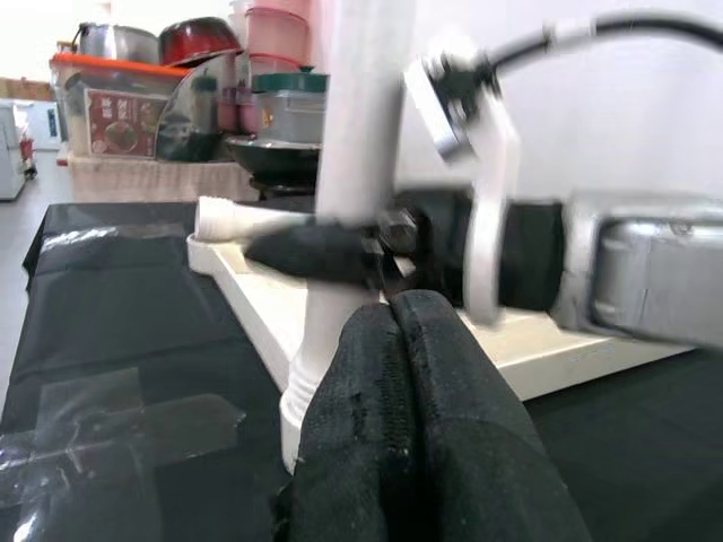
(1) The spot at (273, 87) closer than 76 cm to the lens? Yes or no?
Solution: no
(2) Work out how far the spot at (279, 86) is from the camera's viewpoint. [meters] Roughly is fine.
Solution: 1.14 m
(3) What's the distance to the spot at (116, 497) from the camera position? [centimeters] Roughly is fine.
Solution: 23 cm
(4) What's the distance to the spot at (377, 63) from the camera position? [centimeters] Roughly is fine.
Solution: 18 cm
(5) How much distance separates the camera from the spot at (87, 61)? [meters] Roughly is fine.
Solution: 1.14 m
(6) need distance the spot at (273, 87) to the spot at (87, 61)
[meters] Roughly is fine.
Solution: 0.47 m
